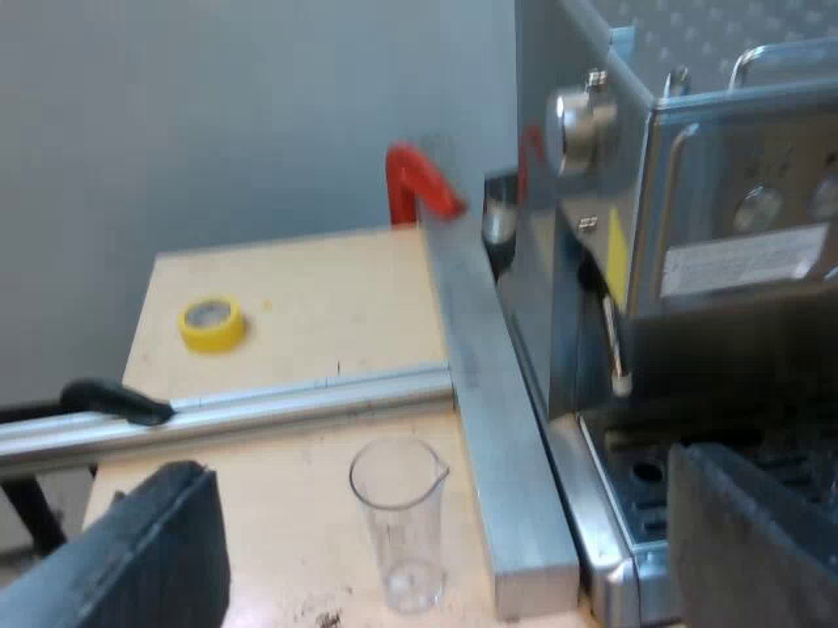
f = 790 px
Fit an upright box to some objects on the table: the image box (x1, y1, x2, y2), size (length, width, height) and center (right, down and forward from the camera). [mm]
- aluminum bar: [422, 211, 579, 620]; [380, 57, 52]; [52, 50, 617] mm
- clear plastic beaker: [350, 437, 449, 614]; [51, 48, 114]; [-6, 132, 477] mm

